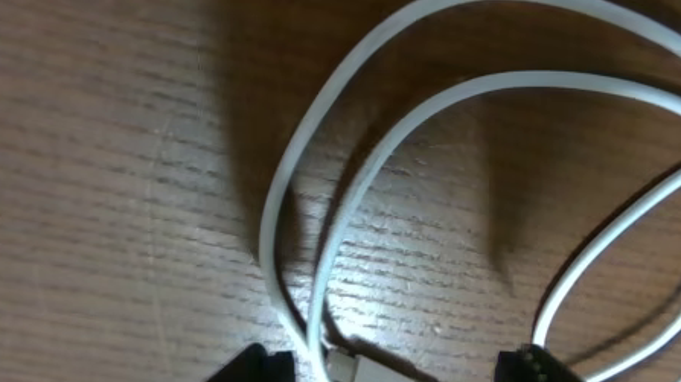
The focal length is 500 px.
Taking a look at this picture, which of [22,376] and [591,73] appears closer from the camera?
[591,73]

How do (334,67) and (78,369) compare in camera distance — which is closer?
(334,67)

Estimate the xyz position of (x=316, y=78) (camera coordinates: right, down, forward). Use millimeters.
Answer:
(-4, -21, 93)

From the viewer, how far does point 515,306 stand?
114 mm

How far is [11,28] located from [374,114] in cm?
6.4

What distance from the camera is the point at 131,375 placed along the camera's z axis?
12.1 centimetres

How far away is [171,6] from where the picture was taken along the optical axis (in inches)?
3.51

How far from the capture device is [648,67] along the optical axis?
0.09 metres

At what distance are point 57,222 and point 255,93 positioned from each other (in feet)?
0.16

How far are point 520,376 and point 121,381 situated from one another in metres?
0.09

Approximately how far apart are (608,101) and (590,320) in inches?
2.16

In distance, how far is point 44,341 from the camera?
0.386 feet

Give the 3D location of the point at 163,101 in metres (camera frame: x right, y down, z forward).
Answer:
(-0.032, -0.017, 0.096)

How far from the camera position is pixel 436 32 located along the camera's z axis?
0.294 feet

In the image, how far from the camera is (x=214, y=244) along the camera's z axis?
0.11m

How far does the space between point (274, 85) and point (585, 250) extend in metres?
0.08

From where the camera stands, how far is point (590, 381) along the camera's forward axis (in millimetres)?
122

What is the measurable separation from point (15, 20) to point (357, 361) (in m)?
0.10

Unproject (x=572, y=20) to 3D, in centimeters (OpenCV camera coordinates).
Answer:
(4.3, -3.2, 8.8)

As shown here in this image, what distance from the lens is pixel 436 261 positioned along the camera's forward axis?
0.356ft
